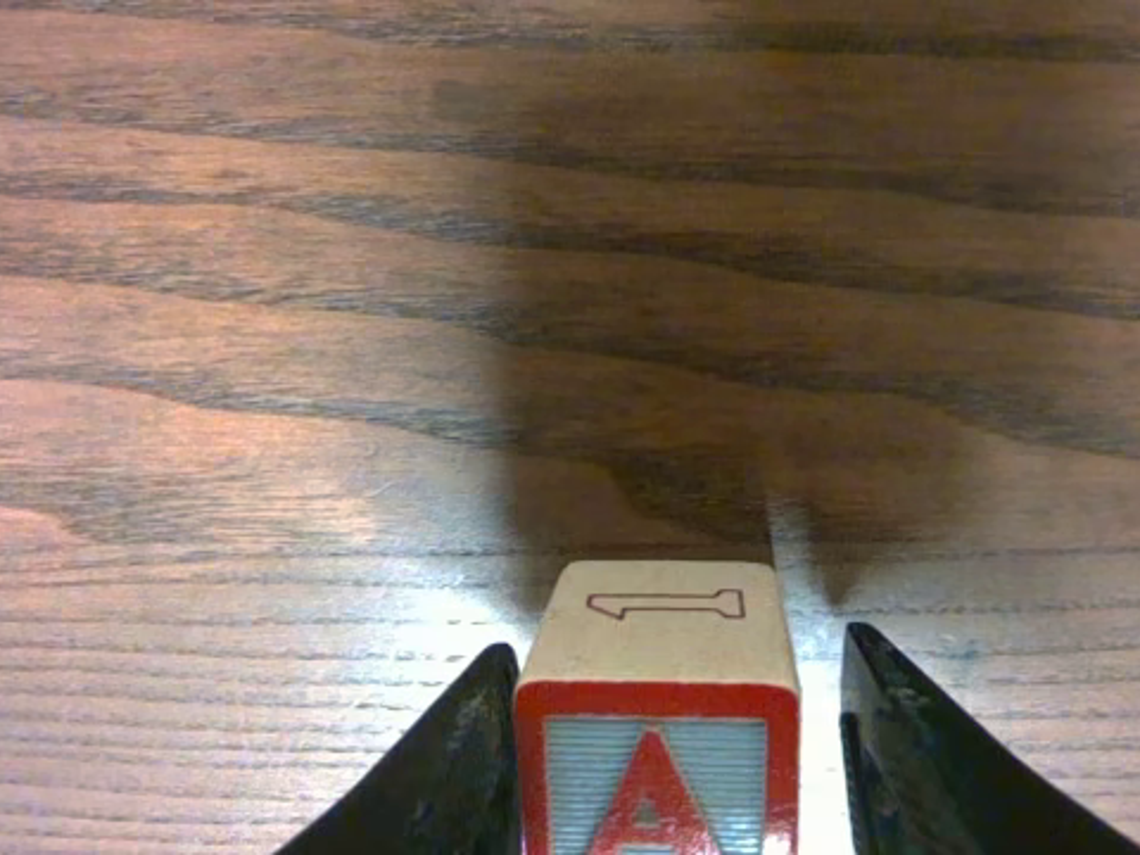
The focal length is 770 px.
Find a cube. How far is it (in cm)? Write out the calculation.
Pixel: (656, 689)
Edges: (516, 707), (799, 707)
Span in the image = 799 - 516 = 283 px
Physical span ≈ 2.9 cm
Depth = focal length · physical span / span in the image = 770 · 2.9 / 283 = 7.9 cm
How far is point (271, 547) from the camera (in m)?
0.11
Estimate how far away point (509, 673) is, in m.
0.09
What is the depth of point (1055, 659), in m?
0.11
